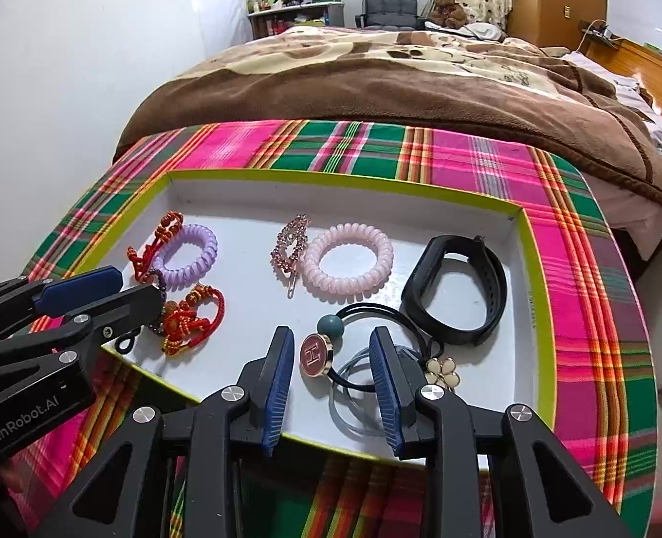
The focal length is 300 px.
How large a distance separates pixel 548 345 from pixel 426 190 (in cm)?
11.6

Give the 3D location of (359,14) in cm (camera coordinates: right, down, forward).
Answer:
(25.9, -222.4, 191.0)

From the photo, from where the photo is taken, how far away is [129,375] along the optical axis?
0.141m

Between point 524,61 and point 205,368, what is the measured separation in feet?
4.402

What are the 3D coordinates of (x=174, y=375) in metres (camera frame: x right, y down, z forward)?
(-0.085, 0.059, 0.141)

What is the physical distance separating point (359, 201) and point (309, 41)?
1.114 meters

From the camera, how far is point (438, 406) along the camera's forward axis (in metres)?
0.073

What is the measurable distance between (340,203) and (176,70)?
6.362 ft

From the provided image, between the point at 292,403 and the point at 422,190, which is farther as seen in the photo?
the point at 422,190

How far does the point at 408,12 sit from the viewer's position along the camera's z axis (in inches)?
68.27

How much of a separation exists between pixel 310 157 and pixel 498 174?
0.580 feet

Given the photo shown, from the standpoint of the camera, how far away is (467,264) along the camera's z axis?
171 mm

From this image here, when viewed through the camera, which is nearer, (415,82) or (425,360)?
(425,360)

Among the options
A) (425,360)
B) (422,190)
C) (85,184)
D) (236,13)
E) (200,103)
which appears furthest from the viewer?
(236,13)

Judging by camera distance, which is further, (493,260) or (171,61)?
(171,61)

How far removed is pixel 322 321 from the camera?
0.144 m

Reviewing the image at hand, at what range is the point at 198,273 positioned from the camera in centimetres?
18.1

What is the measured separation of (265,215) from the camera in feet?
0.704

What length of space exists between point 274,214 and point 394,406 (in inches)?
6.63

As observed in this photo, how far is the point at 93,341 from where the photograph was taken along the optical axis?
0.086 m

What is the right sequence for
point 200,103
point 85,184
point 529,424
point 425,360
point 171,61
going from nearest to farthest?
point 529,424 → point 425,360 → point 200,103 → point 85,184 → point 171,61

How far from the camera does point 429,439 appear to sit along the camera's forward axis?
2.61 inches

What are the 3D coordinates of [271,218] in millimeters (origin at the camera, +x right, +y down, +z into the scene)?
(-43, -37, 212)
